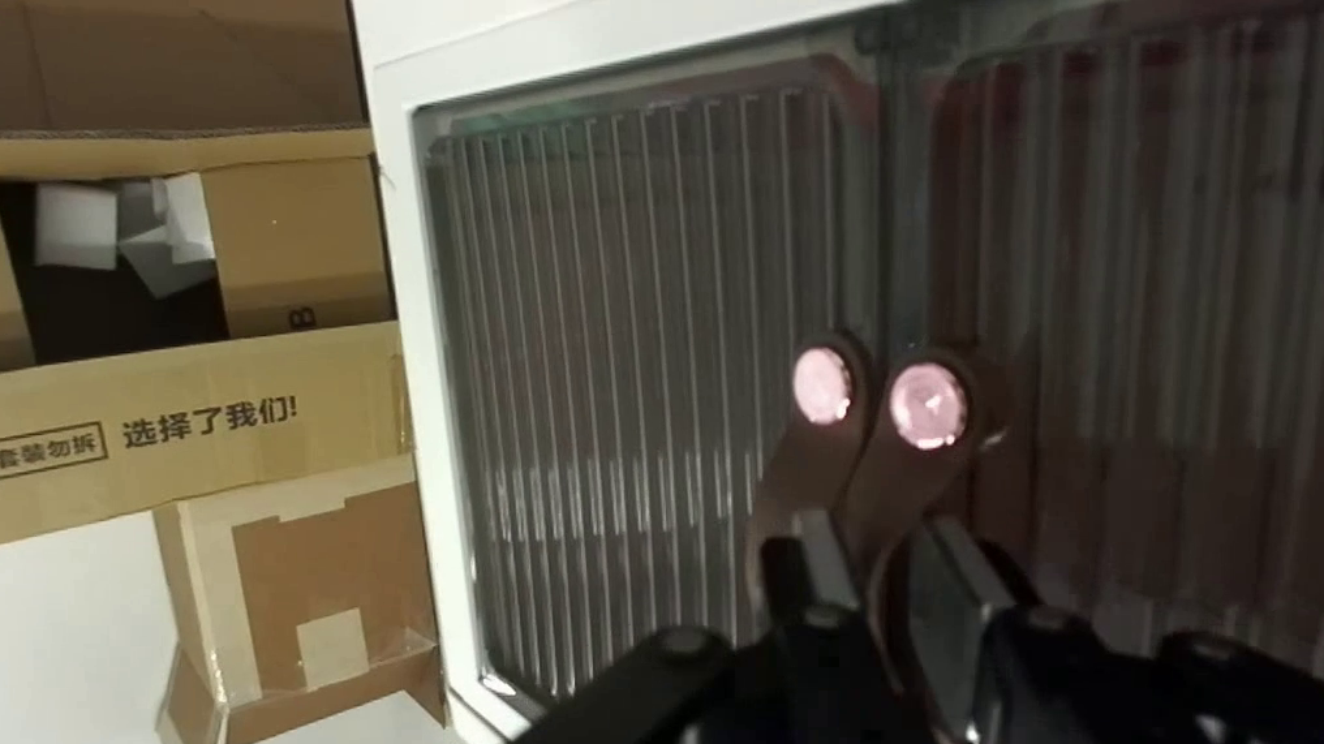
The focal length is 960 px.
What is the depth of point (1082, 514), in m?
0.16
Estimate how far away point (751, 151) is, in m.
0.20
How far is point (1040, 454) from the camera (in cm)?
16.3
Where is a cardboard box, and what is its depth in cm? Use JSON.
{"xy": [35, 451], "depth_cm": 96.5}
